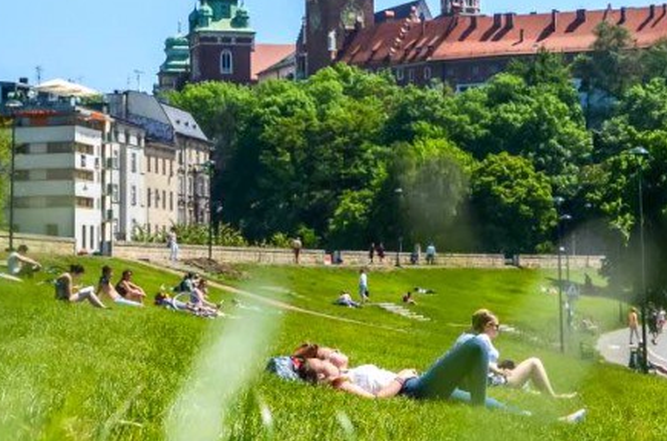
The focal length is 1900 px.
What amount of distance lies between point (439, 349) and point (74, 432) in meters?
31.8

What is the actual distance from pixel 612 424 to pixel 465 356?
4.44 feet

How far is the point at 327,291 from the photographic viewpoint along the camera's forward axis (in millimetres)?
77583

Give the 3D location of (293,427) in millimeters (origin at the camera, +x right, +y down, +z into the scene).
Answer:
(-192, 1000, 9197)

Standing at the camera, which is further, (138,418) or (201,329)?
(201,329)

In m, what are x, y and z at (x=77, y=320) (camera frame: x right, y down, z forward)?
(-3.19, 1.25, 23.78)

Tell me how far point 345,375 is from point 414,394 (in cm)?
90

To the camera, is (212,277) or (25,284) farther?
(212,277)

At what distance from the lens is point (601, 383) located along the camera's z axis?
2794 cm

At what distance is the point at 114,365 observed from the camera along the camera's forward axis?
1507 centimetres

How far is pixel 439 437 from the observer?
10.5 metres

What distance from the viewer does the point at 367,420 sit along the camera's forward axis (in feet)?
38.7

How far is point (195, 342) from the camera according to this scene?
21.8 metres

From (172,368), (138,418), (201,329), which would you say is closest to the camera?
(138,418)

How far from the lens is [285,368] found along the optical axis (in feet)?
56.1

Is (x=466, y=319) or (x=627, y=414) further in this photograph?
(x=466, y=319)

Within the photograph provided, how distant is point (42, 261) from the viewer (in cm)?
6003

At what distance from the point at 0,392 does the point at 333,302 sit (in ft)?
197

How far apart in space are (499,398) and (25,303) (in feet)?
37.7

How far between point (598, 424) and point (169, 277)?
52.5 m

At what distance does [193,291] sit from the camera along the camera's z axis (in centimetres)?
4048

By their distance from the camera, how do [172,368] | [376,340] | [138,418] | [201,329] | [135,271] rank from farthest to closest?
1. [135,271]
2. [376,340]
3. [201,329]
4. [172,368]
5. [138,418]

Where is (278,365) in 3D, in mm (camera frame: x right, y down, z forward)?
(-498, 1307, 17224)
